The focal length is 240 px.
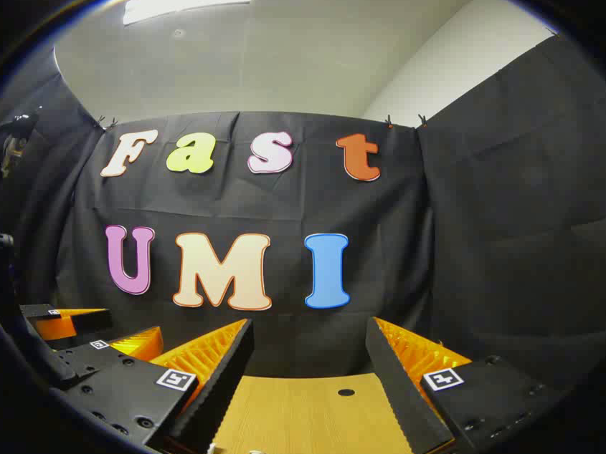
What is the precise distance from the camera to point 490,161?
0.614 meters

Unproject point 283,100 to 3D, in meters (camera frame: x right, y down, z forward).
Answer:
(-0.264, -1.829, 2.530)

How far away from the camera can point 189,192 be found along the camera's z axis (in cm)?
91.3

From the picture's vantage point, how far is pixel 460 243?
0.744m

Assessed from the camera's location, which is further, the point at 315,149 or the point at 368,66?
the point at 368,66

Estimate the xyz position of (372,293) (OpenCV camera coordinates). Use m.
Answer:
(0.269, 0.294, 0.835)

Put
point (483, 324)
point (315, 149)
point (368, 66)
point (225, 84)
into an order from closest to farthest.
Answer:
point (483, 324) < point (315, 149) < point (368, 66) < point (225, 84)

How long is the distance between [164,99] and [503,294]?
3.890 meters

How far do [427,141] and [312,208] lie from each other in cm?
74.7

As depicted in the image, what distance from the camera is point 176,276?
0.790 metres

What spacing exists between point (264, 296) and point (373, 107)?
2.579 meters

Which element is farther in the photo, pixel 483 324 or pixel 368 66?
pixel 368 66

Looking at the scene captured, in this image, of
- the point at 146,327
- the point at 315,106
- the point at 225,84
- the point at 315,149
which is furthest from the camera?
the point at 315,106

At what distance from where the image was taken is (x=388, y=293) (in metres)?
0.834

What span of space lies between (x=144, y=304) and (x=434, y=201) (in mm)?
1373

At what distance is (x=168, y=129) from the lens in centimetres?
103.5

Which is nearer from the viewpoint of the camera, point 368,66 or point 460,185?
point 460,185

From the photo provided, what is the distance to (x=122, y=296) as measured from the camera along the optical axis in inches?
28.99

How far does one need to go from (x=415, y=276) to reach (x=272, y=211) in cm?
66.2

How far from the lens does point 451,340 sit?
65.9 cm

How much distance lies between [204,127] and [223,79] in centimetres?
180.8

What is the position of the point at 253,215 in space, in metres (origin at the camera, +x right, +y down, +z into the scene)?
(-0.198, -0.053, 0.905)

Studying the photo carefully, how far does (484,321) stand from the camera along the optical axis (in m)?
0.542
